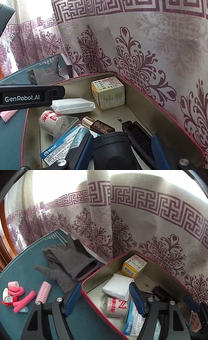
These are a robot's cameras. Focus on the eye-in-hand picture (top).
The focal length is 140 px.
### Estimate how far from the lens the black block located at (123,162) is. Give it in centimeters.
~11.9 centimeters

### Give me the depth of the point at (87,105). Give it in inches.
~9.3 inches

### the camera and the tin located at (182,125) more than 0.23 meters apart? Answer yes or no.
no

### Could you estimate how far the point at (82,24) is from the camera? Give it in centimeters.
~29.6 centimeters

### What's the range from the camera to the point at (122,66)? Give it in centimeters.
~22.5 centimeters

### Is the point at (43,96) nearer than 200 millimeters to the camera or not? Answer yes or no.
yes

